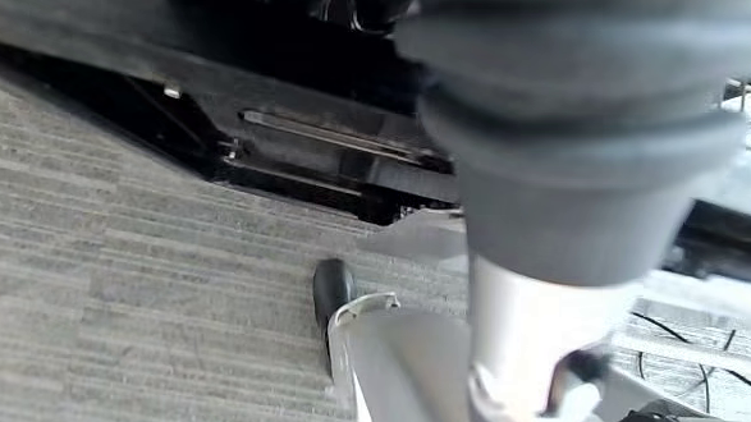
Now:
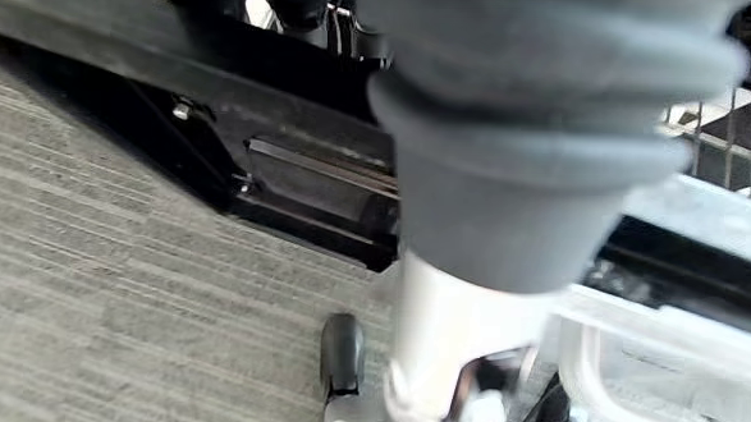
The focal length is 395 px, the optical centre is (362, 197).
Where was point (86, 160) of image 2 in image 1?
[39, 131]
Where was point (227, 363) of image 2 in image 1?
[225, 317]
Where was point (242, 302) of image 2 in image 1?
[231, 259]
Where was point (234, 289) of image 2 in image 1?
[221, 247]
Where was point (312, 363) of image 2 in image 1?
[307, 308]
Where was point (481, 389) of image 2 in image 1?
moved
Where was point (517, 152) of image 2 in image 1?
moved
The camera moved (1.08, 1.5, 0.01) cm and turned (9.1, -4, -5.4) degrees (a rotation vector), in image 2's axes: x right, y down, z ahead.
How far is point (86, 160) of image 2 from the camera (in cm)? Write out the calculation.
In image 1: (39, 131)
Lens distortion: small
Corrected for the turn = (39, 131) rotated by (-9.1, 4, 5.4) degrees = (92, 169)
Shift in y = 169 - 160 = 9 px, too small to triangulate
Depth by eye ≈ 66.8 cm
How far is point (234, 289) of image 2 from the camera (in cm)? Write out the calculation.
In image 1: (221, 247)
Lens distortion: small
Corrected for the turn = (221, 247) rotated by (-9.1, 4, 5.4) degrees = (241, 298)
Shift in y = 298 - 289 = 9 px, too small to triangulate
Depth by eye ≈ 64.0 cm
